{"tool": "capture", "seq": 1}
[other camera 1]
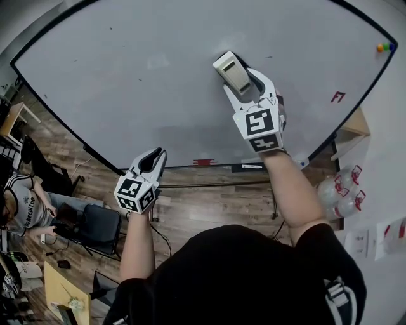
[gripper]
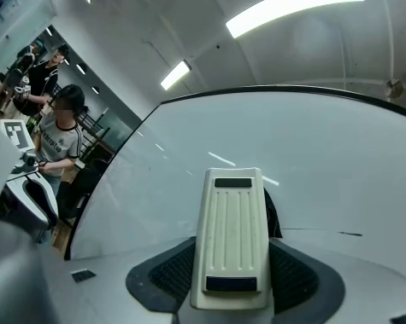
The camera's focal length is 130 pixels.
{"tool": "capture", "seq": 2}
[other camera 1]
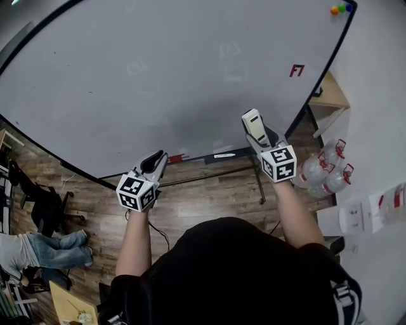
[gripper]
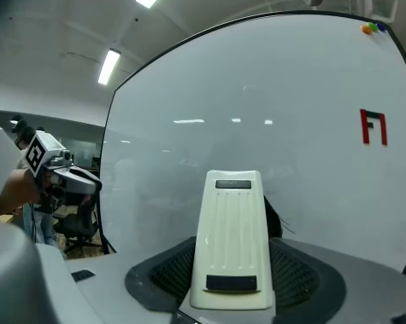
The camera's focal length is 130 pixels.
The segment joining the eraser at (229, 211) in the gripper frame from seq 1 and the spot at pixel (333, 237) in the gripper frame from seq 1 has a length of 0.09m.
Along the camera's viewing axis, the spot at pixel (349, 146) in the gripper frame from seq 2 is 0.11m out.
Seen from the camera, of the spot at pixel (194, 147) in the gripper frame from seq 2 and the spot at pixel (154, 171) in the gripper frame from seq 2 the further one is the spot at pixel (154, 171) in the gripper frame from seq 2.
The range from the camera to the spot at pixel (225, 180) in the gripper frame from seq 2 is 0.10m.
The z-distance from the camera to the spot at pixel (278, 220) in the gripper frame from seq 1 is 0.10m.
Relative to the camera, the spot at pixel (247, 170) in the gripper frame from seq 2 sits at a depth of 0.20m.
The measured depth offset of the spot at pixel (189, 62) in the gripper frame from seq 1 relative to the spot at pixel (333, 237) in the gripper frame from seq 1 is 2.77m.
